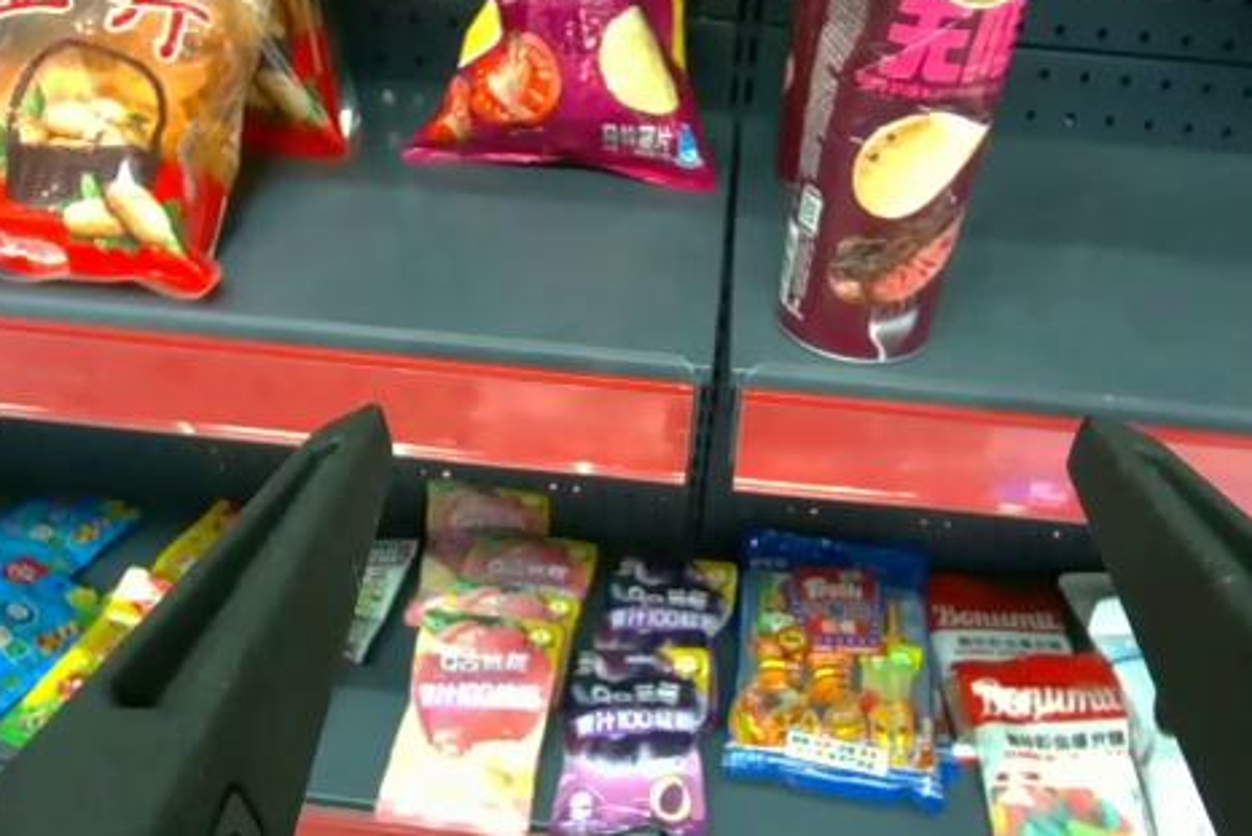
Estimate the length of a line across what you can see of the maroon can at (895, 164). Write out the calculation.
True size ≈ 6.3 cm
Edges: (799, 150), (974, 176)
Size in pixels = √((974 - 799)² + (176 - 150)²) = 177 px
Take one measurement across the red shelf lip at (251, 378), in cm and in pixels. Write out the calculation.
True size ≈ 3.9 cm
Edges: (246, 439), (255, 343)
Size in pixels = √((255 - 246)² + (439 - 343)²) = 96 px
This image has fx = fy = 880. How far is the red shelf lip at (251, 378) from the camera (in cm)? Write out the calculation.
Depth = focal length · true size / size in pixels = 880 · 3.9 / 96 = 35.8 cm
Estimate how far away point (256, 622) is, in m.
0.086
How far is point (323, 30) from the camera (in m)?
0.470
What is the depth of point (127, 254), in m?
0.352
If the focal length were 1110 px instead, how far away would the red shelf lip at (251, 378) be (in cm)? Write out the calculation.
Depth = focal length · true size / size in pixels = 1110 · 3.9 / 96 = 45.1 cm
